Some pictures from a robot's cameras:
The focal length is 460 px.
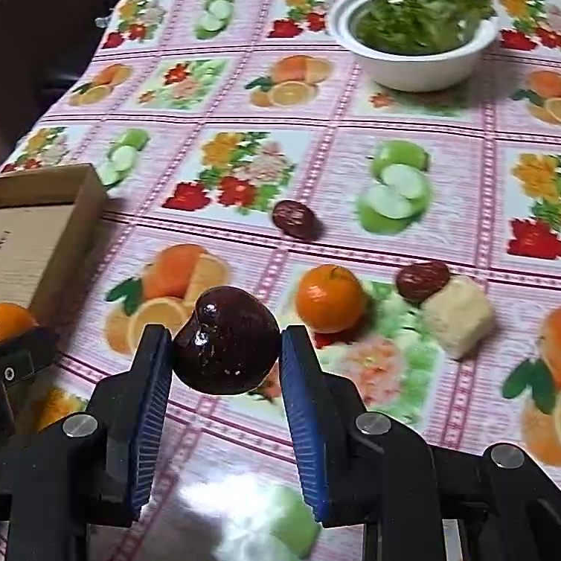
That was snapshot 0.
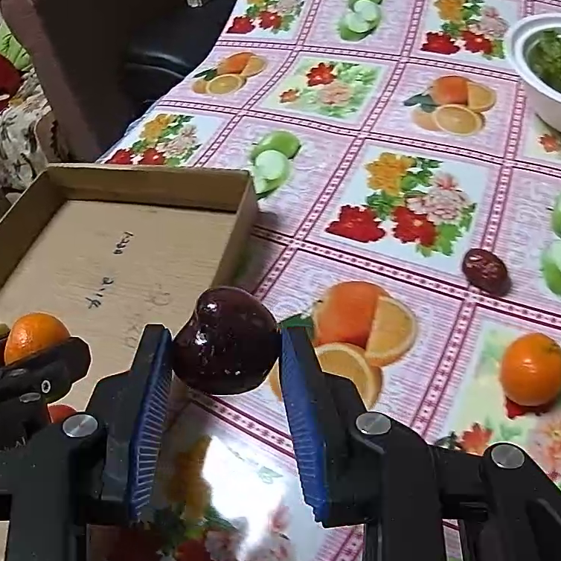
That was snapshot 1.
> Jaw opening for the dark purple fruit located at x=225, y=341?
27 mm, roughly.
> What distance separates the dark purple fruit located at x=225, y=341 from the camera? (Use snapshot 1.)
122 mm from the camera.
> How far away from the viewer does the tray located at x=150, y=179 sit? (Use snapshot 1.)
The depth is 357 mm.
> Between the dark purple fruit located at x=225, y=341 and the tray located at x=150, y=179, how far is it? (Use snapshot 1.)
It's about 251 mm.
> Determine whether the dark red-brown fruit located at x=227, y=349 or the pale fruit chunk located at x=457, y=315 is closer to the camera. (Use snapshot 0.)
It looks like the dark red-brown fruit is nearer.
